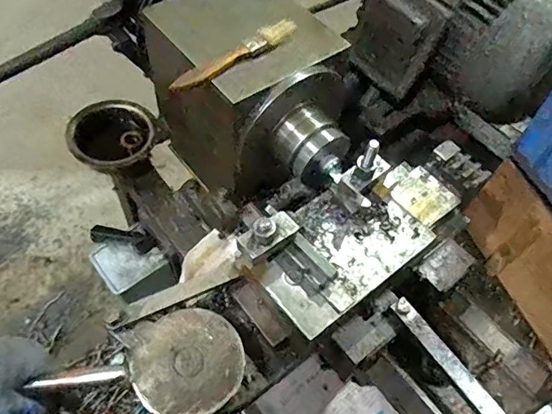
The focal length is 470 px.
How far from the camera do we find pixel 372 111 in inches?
29.54

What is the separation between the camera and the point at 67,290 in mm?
1384

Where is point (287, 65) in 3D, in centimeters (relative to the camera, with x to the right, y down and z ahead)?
(1.1, -14.2, 47.7)

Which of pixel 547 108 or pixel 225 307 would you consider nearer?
pixel 225 307

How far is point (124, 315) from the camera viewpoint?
17.46 inches

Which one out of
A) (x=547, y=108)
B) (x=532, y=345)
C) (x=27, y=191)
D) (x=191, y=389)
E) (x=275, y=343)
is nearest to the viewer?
(x=191, y=389)

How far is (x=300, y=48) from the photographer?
0.488 m

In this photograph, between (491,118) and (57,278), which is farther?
(57,278)

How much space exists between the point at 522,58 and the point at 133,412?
1.068 meters

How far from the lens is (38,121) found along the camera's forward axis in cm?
172.6

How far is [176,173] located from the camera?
736 mm

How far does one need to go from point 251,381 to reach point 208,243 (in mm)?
260

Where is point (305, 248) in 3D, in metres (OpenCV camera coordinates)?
(0.027, 0.038, 0.439)

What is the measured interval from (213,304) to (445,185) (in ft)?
1.045

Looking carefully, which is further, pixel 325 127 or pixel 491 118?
pixel 491 118

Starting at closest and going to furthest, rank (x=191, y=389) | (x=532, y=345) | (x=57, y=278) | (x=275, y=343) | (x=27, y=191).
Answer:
(x=191, y=389) → (x=275, y=343) → (x=532, y=345) → (x=57, y=278) → (x=27, y=191)

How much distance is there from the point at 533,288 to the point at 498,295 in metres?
0.057

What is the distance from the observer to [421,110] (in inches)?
29.21

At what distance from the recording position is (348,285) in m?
0.452

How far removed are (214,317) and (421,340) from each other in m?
0.211

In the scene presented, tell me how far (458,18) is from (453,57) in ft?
0.169

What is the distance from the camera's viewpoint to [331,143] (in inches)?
19.24

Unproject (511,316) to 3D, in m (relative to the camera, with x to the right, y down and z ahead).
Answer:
(0.328, 0.152, 0.661)
